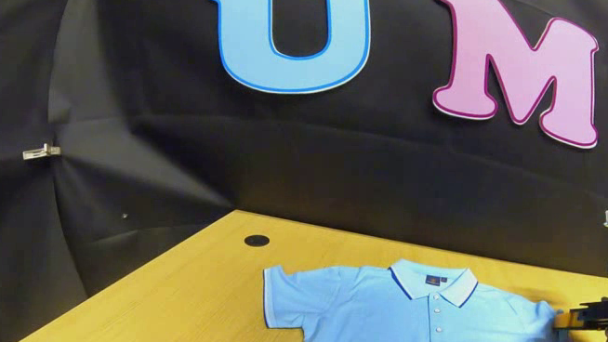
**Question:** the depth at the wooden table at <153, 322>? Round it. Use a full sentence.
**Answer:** From where the picture was taken, the wooden table at <153, 322> is about 31 cm away.

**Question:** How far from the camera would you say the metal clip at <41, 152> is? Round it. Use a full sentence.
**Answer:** In camera coordinates, the metal clip at <41, 152> has a depth of 50 cm.

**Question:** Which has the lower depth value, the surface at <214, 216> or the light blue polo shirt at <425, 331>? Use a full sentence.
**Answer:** Between the surface at <214, 216> and the light blue polo shirt at <425, 331>, the lens is nearest to the light blue polo shirt at <425, 331>.

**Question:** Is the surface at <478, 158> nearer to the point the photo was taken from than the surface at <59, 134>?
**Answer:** Yes.

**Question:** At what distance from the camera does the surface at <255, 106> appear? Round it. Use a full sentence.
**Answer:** The distance from the camera to the surface at <255, 106> is 57 cm.

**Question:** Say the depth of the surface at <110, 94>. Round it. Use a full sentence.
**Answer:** The surface at <110, 94> appears at a camera distance of 62 cm.

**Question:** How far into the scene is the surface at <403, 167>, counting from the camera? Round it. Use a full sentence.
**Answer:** The distance from the camera to the surface at <403, 167> comes out to 53 cm.

